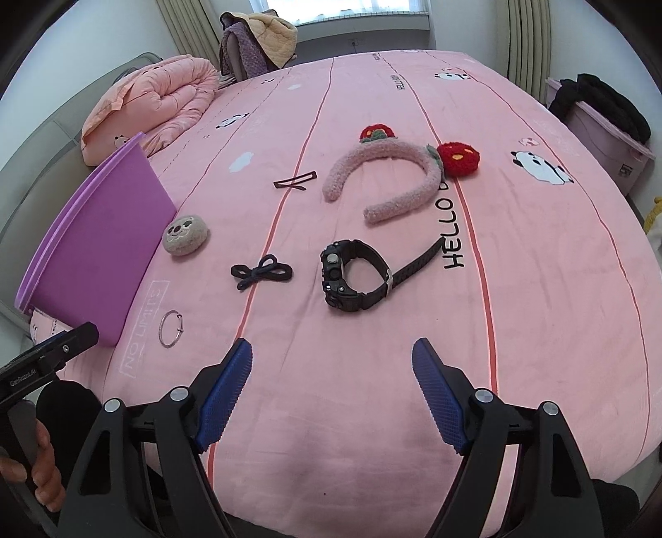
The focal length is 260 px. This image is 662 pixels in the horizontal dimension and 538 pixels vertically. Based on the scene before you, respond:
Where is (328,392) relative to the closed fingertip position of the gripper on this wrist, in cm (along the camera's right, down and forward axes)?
(-0.5, 5.8, 7.5)

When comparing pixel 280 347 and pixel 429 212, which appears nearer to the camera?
pixel 280 347

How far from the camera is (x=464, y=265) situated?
0.239 m

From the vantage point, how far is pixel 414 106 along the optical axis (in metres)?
0.455

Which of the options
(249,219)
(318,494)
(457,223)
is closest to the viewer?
(318,494)

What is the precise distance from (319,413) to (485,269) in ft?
0.696

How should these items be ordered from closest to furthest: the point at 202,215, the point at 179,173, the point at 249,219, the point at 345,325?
the point at 345,325 < the point at 249,219 < the point at 202,215 < the point at 179,173

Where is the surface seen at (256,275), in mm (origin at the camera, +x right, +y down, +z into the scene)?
(-85, -8, 275)

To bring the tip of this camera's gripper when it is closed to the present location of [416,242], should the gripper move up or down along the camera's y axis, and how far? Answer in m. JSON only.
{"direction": "up", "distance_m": 0.080}

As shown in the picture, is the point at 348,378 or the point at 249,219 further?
the point at 249,219

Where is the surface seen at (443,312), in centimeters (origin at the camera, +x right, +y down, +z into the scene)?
(10.3, 2.8, 21.9)

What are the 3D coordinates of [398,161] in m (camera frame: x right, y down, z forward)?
(0.099, -0.182, 0.344)

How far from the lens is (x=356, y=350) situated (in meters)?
0.220

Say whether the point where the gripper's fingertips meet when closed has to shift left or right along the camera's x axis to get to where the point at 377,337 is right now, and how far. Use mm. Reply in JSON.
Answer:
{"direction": "right", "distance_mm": 38}

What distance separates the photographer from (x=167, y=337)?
0.269m

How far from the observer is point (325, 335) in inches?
9.19

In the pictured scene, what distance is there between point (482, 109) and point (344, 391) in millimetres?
631

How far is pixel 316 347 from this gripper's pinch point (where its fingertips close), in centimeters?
10.4

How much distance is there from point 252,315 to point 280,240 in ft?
0.335

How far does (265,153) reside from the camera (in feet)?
1.515

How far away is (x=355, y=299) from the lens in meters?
0.219

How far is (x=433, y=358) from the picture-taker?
0.096 m

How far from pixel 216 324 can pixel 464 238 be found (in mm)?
296

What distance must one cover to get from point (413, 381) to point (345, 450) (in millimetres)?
80

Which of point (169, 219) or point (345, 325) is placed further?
point (169, 219)

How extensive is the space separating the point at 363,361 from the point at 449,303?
97 mm

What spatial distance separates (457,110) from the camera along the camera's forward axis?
1.365ft
